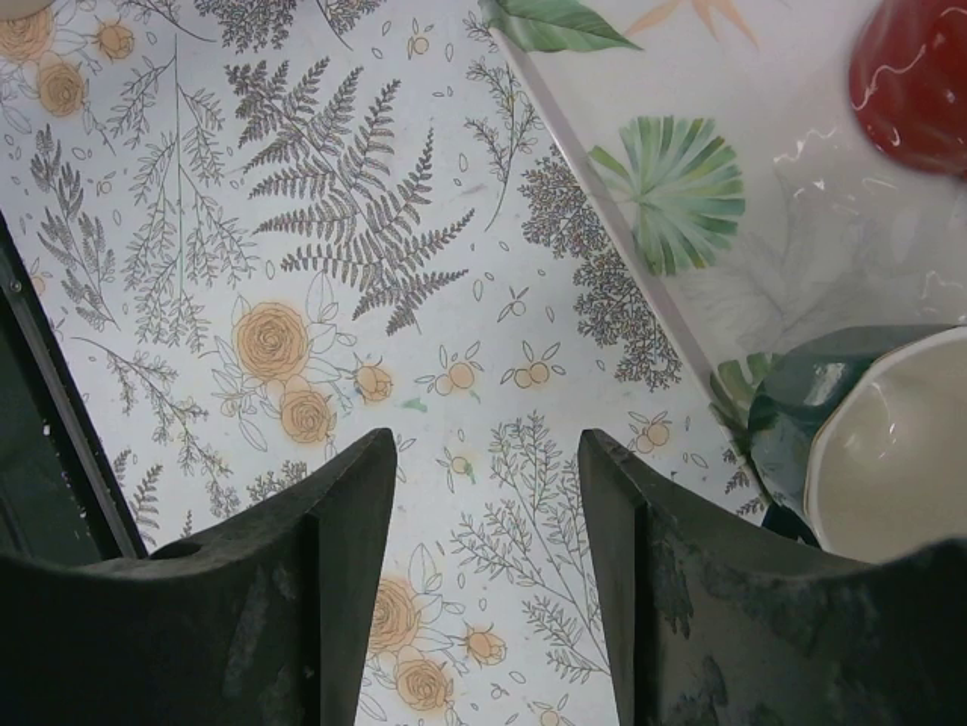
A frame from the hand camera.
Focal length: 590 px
What distance is the red mug at pixel (908, 71) from the robot's fingertips? Measure in cm. No need to be exact. -> 20 cm
The leaf-print tray at pixel (766, 230): nearer than 7.2 cm to the end effector's fingertips? -> No
